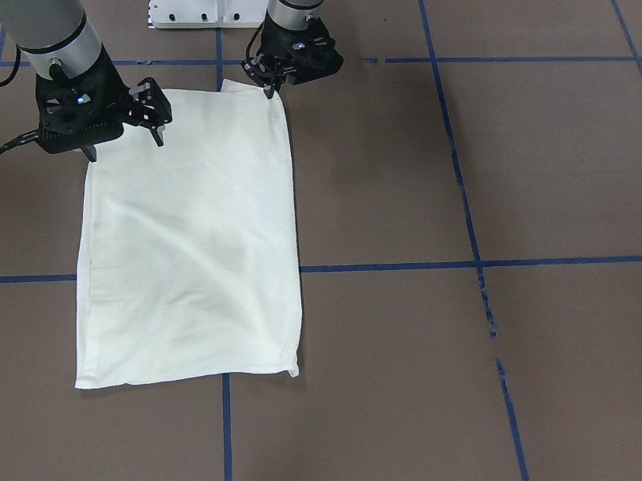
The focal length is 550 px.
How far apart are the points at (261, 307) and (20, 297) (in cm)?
35.7
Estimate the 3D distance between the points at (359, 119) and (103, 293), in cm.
51.8
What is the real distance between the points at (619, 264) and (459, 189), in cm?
27.3
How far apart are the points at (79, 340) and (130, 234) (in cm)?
17.3
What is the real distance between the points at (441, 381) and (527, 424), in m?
0.13
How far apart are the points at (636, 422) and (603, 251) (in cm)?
25.7
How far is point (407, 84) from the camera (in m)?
1.01
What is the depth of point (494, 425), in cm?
75.5
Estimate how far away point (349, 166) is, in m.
0.92
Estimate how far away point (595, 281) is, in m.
0.85
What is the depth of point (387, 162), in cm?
92.8
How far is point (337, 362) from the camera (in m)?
0.79
